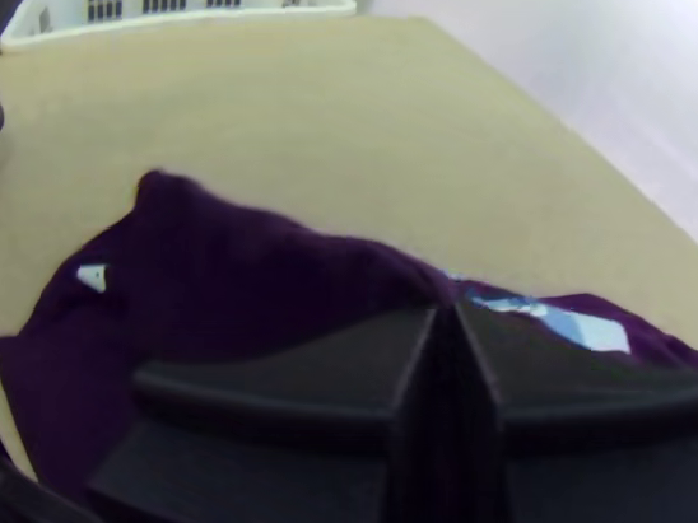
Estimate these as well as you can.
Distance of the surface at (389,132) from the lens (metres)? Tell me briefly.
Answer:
The distance between the lens and the surface at (389,132) is 0.399 metres.
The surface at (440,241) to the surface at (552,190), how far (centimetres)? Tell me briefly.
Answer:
As the crow flies, the surface at (440,241) to the surface at (552,190) is 15.3 centimetres.
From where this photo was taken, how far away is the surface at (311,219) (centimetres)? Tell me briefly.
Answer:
Looking through the camera, the surface at (311,219) is about 30.9 centimetres away.
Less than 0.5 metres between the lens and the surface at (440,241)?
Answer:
yes
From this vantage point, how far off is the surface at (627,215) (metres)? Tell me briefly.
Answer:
The depth of the surface at (627,215) is 0.381 metres.
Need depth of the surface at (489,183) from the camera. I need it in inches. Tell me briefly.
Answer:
The estimated depth of the surface at (489,183) from the camera is 14.7 inches.
